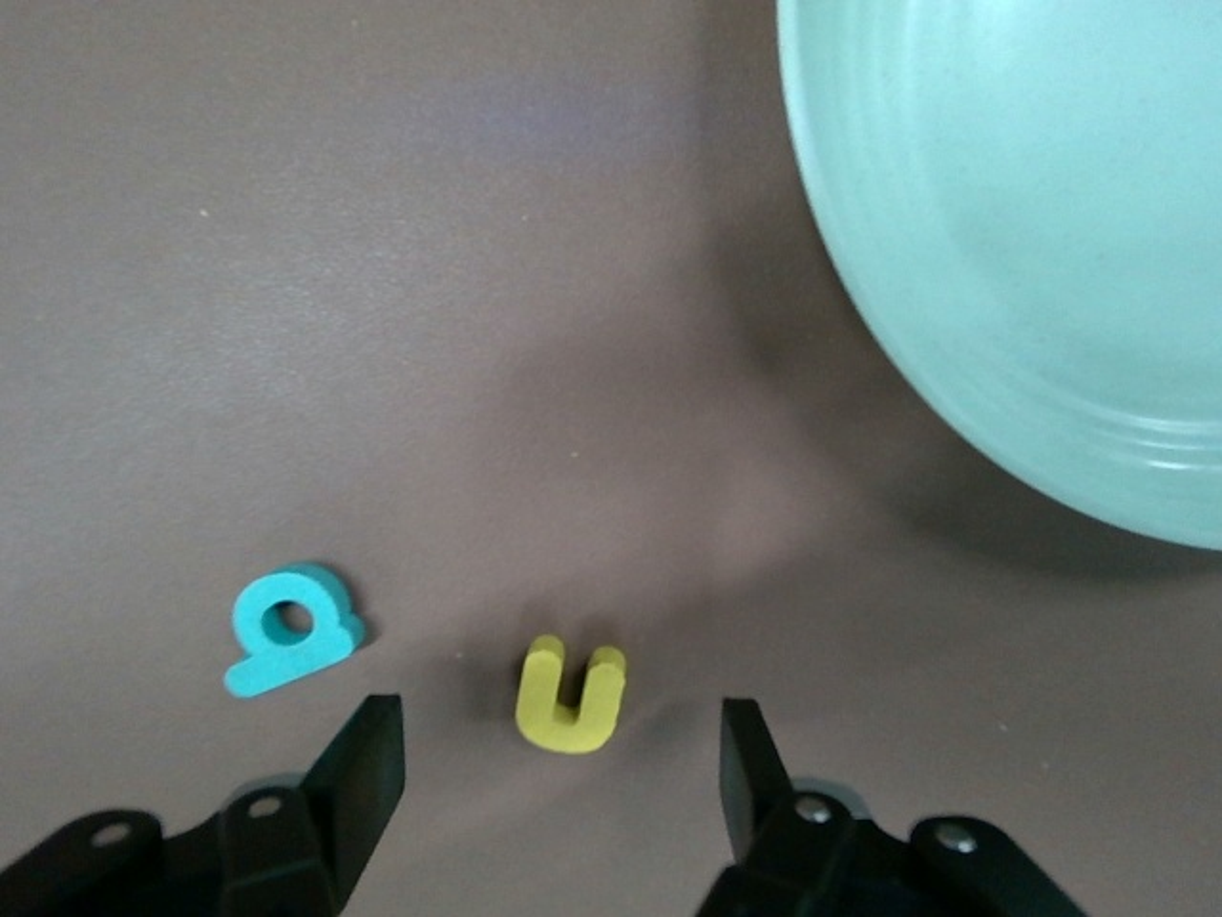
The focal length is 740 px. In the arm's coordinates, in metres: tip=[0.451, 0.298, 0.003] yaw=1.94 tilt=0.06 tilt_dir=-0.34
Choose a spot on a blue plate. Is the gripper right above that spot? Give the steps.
Blue plate: at (1012, 161)
Where the gripper would land: (568, 725)
Gap right in the picture ≈ 0.091 m
Gap up in the picture ≈ 0.119 m
Picture right, in the arm's axes = (cos(yaw), sin(yaw)) = (cos(1.94), sin(1.94)) = (-0.361, 0.933)
Picture up, in the arm's axes = (-sin(yaw), cos(yaw)) = (-0.933, -0.361)
Move = gap right × picture right + gap up × picture up = 0.091 × (-0.361, 0.933) + 0.119 × (-0.933, -0.361) = (-0.144, 0.042) m
Target = tip + move = (0.451, 0.298) + (-0.144, 0.042) = (0.307, 0.340) m
Length of the move = √((-0.144)² + 0.042²) = 0.150 m
Lined up (within 0.02 m)? 0.150 ≥ 0.02, so no
